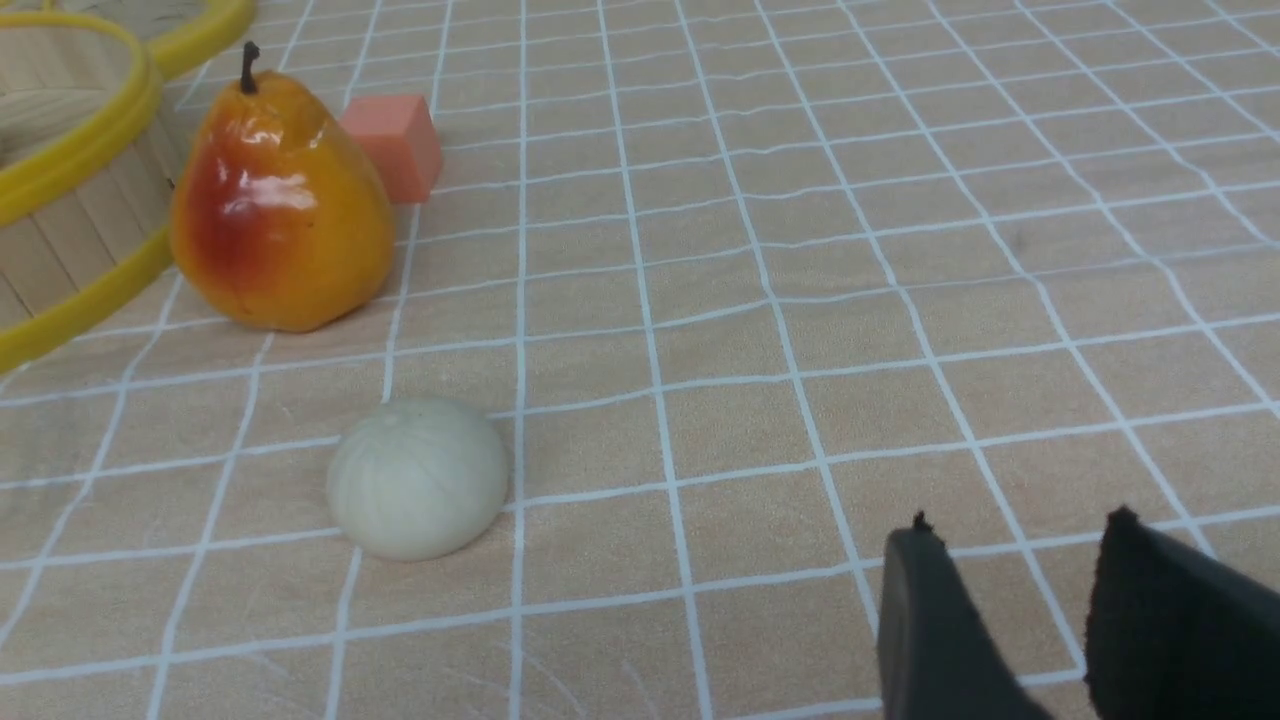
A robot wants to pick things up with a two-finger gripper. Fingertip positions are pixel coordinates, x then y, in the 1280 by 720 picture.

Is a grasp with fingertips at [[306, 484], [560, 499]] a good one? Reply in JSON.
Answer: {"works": true}

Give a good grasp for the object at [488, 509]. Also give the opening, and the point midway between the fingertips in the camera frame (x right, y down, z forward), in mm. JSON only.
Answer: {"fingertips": [[301, 542], [541, 446]], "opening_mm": 75, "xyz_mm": [-71, 36, 277]}

